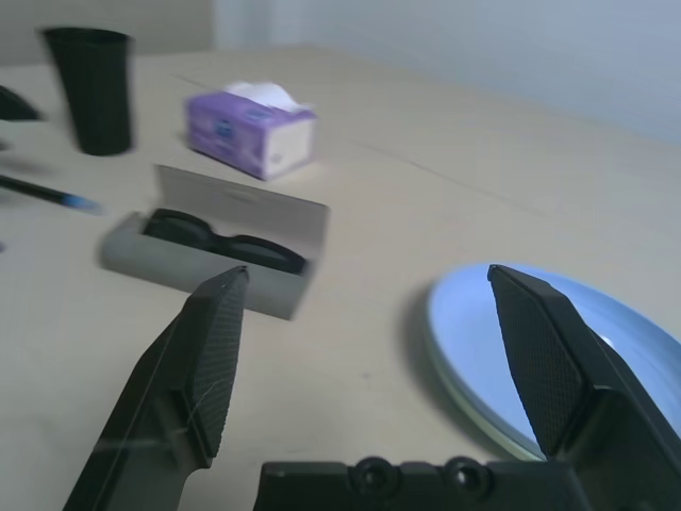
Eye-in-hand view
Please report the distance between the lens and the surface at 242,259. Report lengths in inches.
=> 12.5
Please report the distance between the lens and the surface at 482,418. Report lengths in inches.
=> 9.3
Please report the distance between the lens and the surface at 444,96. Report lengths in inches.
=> 37.4
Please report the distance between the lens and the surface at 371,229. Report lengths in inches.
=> 17.0
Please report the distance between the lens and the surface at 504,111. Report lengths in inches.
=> 36.6
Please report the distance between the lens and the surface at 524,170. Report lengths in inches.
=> 25.1
